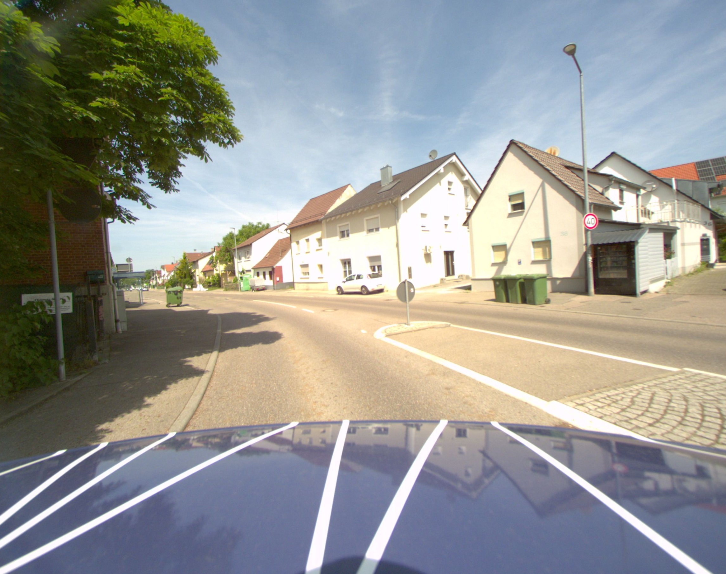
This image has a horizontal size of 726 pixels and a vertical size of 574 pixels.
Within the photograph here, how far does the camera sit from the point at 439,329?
7.99 meters

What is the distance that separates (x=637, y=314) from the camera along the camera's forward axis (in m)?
8.58

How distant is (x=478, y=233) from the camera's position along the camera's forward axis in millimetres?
15479

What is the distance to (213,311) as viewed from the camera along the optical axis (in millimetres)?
16799

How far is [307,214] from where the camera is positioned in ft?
93.8

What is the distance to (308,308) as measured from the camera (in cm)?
1439

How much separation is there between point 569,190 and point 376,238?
11019mm

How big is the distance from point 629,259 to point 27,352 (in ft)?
51.5

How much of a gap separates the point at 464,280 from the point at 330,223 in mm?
11722

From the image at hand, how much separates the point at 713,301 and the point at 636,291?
1.70 meters

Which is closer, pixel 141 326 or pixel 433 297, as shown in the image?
pixel 141 326

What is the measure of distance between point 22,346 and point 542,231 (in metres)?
16.1

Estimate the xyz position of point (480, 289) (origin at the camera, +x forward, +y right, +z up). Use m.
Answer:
(15.67, 6.09, -0.11)

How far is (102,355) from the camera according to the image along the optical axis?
252 inches

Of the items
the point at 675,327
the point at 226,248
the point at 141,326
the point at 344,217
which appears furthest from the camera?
the point at 226,248

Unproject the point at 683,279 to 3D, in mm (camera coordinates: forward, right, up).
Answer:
(14242, 14667, 382)

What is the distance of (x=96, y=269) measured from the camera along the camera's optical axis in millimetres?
8018

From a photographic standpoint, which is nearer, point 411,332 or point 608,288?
point 411,332

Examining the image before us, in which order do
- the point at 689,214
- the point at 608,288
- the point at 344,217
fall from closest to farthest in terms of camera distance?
the point at 608,288, the point at 689,214, the point at 344,217

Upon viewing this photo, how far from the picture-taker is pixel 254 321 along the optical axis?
11.8 metres

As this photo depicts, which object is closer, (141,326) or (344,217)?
(141,326)

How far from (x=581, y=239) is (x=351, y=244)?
1429 centimetres

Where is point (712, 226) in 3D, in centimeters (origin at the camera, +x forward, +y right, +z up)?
(1982, 2232, 391)
